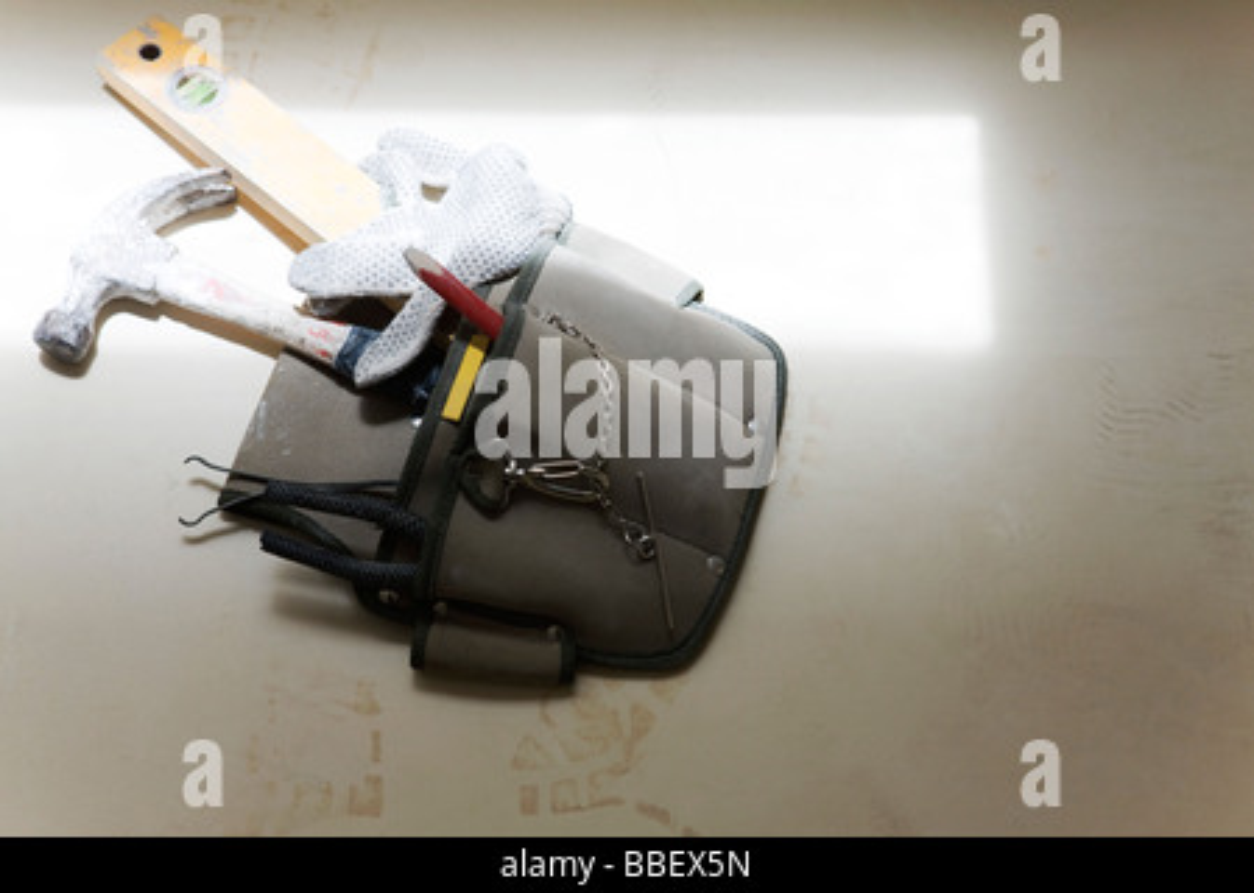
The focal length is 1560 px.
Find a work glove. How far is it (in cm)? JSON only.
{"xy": [431, 221], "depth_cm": 84.2}
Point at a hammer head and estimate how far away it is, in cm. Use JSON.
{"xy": [124, 255], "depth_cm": 86.1}
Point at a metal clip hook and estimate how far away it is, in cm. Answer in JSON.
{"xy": [562, 478], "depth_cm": 78.9}
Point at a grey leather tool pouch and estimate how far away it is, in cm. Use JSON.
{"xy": [540, 473], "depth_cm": 78.4}
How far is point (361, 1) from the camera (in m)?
0.975
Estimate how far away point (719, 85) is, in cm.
96.0
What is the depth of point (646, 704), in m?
0.810
